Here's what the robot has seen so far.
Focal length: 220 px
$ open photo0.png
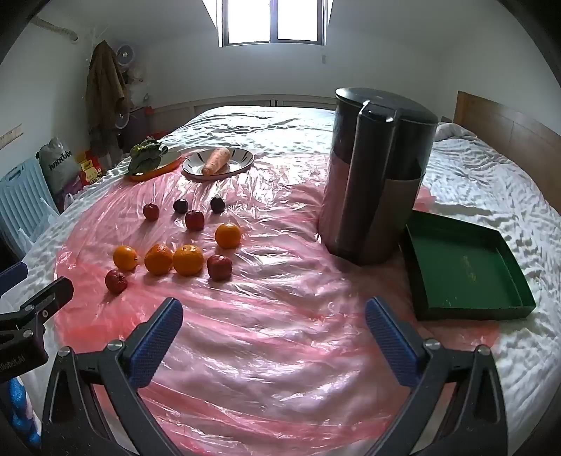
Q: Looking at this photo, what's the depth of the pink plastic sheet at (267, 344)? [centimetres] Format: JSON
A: {"answer_cm": 18.5}
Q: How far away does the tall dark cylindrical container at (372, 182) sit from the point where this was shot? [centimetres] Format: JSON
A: {"answer_cm": 16.2}
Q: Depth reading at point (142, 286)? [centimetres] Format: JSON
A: {"answer_cm": 24.1}
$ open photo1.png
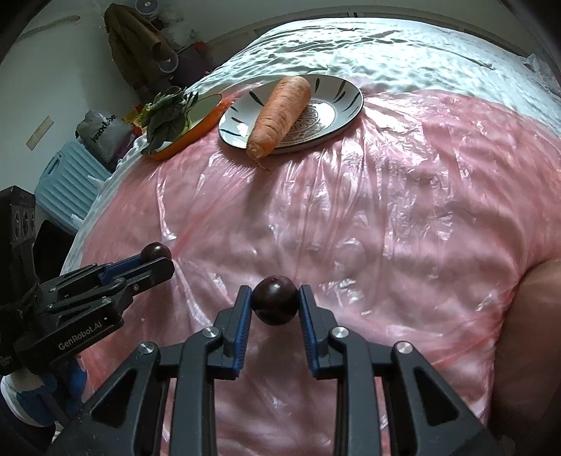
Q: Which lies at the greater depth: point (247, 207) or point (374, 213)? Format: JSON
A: {"answer": "point (247, 207)"}
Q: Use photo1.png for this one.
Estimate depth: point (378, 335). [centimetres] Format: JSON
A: {"answer_cm": 10.3}
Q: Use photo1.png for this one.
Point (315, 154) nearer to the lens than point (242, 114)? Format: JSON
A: {"answer": true}
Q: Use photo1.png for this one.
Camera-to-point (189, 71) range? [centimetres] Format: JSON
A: {"answer_cm": 132.6}
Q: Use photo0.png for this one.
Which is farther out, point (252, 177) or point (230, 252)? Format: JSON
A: {"answer": "point (252, 177)"}
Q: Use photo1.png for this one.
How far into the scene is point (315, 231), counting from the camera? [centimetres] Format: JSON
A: {"answer_cm": 14.7}
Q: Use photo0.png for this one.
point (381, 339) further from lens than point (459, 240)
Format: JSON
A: {"answer": false}
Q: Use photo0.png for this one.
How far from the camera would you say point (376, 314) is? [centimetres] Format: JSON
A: {"answer_cm": 9.5}
